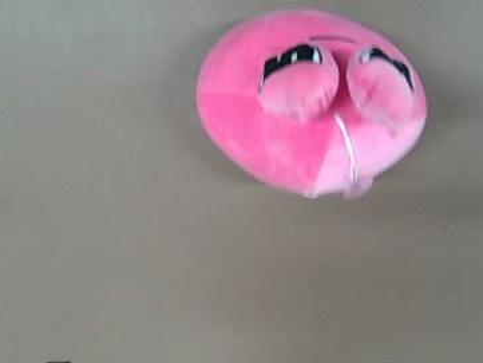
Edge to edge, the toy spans 167 millimetres.
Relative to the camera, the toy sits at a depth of 337 millimetres.
